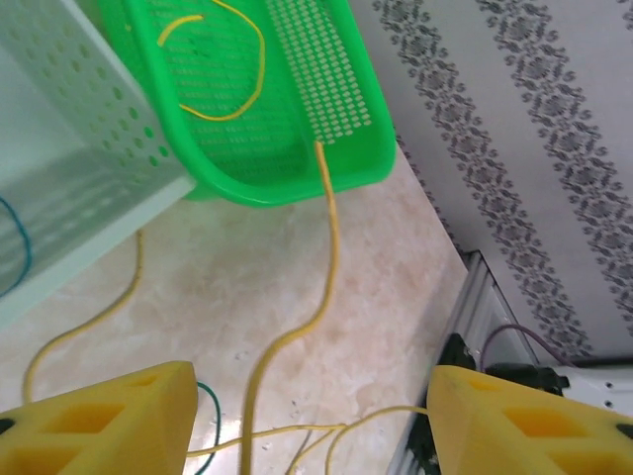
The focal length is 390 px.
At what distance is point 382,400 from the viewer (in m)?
0.44

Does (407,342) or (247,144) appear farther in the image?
(407,342)

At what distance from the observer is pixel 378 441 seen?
41.8cm

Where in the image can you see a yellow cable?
(334,246)

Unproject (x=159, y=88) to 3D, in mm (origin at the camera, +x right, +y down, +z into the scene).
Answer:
(-90, -91, 232)

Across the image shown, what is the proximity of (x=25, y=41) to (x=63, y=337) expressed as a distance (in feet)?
0.64

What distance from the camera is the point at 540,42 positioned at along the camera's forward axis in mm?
529

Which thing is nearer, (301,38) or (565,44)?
(301,38)

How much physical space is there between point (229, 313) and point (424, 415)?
292 millimetres

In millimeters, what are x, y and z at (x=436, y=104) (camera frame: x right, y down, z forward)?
(210, -225, 641)

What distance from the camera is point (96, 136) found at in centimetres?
27.6

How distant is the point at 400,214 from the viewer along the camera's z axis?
57.4 cm

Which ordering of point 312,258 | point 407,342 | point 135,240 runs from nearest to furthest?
point 135,240 < point 312,258 < point 407,342

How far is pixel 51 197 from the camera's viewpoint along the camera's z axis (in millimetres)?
262

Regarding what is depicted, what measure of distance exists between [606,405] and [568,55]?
440 millimetres

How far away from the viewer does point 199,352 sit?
12.10 inches

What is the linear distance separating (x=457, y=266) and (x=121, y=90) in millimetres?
571

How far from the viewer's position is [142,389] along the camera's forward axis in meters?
0.08
